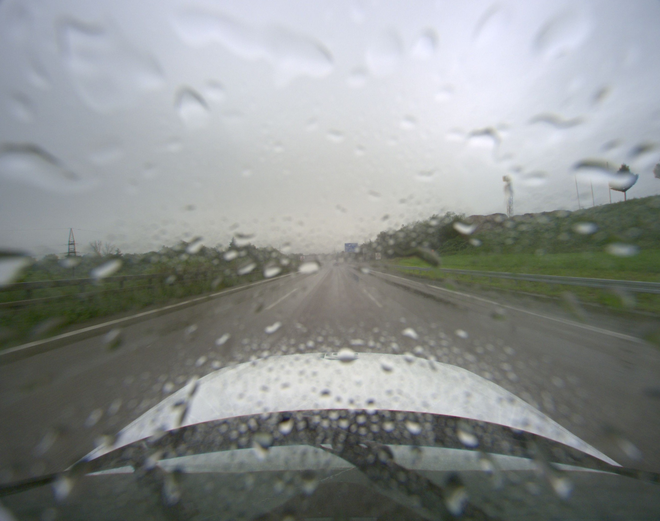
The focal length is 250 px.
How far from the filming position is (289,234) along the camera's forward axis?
63.9m

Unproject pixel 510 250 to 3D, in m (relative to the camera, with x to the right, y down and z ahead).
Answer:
(27.34, -1.27, 38.40)

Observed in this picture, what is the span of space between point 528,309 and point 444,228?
60849 millimetres

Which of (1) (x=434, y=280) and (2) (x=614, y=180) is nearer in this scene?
(1) (x=434, y=280)

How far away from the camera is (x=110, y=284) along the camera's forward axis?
9109 mm

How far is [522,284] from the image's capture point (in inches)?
480

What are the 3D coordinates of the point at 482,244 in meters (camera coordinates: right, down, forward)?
(28.41, -2.75, 47.59)

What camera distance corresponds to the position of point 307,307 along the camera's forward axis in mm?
8153

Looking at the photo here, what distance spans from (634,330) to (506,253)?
3863 cm

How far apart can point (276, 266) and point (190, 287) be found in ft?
61.6

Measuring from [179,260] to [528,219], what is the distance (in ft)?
186

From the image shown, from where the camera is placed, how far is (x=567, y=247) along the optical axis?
29.2m

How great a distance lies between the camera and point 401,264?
47769 millimetres

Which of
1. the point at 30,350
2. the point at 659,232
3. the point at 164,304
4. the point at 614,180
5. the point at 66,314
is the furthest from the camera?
the point at 614,180

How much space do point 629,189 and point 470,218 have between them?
125 ft

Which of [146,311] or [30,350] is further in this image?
[146,311]

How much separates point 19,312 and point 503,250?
48.6 metres

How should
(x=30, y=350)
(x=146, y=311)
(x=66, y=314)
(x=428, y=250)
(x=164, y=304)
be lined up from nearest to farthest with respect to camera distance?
(x=30, y=350)
(x=66, y=314)
(x=146, y=311)
(x=164, y=304)
(x=428, y=250)

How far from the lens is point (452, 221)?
61076mm

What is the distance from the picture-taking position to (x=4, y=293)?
615cm

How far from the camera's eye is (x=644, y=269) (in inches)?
437

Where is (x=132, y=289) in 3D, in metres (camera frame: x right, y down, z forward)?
(-7.11, 1.07, 8.70)

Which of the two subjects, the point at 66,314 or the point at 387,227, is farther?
the point at 387,227
